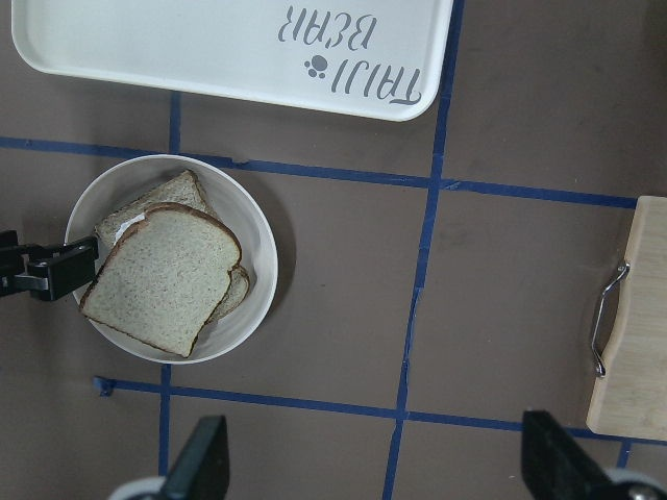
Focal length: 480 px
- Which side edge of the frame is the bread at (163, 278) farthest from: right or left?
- right
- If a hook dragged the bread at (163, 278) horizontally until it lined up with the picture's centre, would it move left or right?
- right
